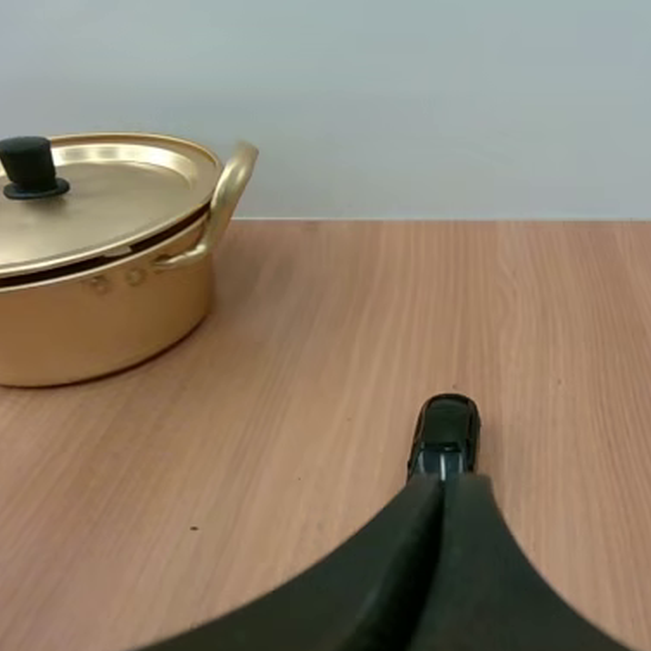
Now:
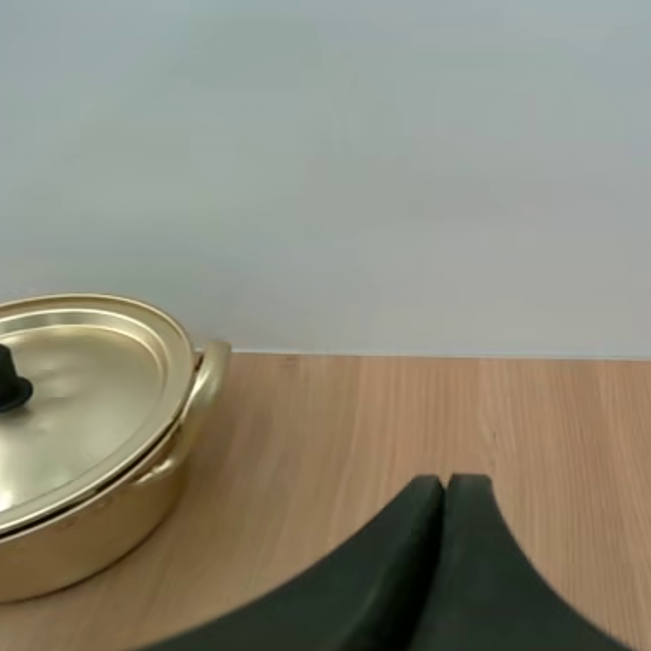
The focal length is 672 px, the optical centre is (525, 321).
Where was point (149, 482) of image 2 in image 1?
[182, 265]
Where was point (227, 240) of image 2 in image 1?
[251, 93]
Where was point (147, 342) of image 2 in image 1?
[179, 168]
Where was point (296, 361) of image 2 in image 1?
[317, 226]
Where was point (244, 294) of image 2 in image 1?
[267, 154]
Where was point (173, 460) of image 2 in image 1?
[205, 245]
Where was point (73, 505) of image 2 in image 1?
[103, 259]
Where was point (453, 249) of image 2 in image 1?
[468, 96]
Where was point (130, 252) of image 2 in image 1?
[159, 109]
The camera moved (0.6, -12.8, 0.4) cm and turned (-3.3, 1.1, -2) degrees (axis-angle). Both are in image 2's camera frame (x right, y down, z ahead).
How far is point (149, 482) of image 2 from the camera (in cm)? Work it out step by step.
Same point in image 1: (182, 265)
Lens distortion: small
Without the rotation = (182, 265) rotated by (3.3, -1.1, 2) degrees = (166, 213)
Disparity in y = 213 − 482 = -269 px
Pixels from centre = 213 − 321 = -108 px
Depth = (focal length × move down − pixels from centre × move ahead) ÷ disparity = (672 × (-12.8) − (-108) × 0.4) ÷ (-269) = (-8601.6 − (-43.2)) ÷ (-269) = -8558.4 ÷ (-269) = 31.8 cm
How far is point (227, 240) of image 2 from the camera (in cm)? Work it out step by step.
Same point in image 1: (251, 93)
Lens distortion: small
Without the rotation = (251, 93) rotated by (3.3, -1.1, 2) degrees = (239, 37)
Disparity in y = 37 − 240 = -203 px
Pixels from centre = 37 − 321 = -284 px
Depth = (focal length × move down − pixels from centre × move ahead) ÷ disparity = (672 × (-12.8) − (-284) × 0.4) ÷ (-203) = (-8601.6 − (-113.6)) ÷ (-203) = -8488 ÷ (-203) = 41.8 cm
